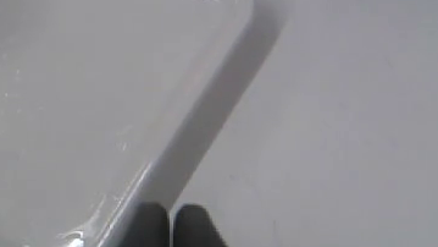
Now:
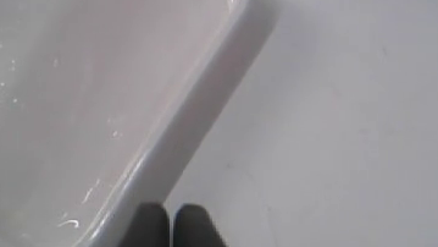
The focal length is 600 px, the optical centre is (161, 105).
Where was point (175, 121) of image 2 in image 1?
[179, 132]
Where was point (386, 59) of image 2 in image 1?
[390, 70]
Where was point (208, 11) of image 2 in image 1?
[211, 22]
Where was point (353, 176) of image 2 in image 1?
[358, 188]
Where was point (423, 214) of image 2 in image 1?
[429, 227]
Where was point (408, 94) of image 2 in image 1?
[412, 106]
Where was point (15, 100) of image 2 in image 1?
[19, 111]
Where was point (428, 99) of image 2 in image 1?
[433, 111]
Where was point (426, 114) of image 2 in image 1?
[431, 126]
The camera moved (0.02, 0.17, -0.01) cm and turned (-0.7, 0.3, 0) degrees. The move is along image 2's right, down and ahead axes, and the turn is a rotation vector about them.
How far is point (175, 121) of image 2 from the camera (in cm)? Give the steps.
Same point in image 1: (179, 132)
Lens distortion: small
Without the rotation = (179, 132) rotated by (0.7, -0.3, 0) degrees = (176, 125)
Parallax in y = 125 - 121 = 4 px, too small to triangulate
Depth ≈ 27.3 cm
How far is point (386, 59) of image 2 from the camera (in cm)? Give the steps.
Same point in image 1: (390, 70)
Lens distortion: small
Without the rotation = (390, 70) rotated by (0.7, -0.3, 0) degrees = (387, 63)
Parallax in y = 63 - 59 = 4 px, too small to triangulate
Depth ≈ 27.1 cm
